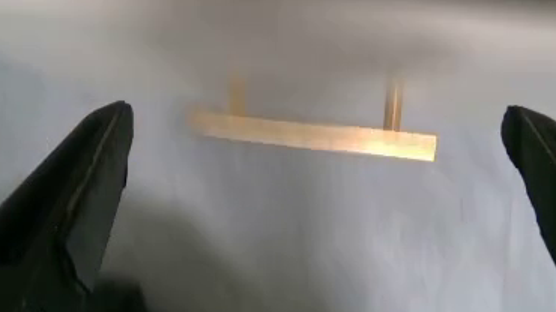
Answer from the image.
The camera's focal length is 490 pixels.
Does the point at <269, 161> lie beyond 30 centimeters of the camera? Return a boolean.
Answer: True
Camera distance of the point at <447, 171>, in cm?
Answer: Around 70.0 centimeters.
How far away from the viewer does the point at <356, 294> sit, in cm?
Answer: Around 69.8 centimeters.
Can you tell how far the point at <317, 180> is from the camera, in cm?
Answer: Around 70.7 centimeters.
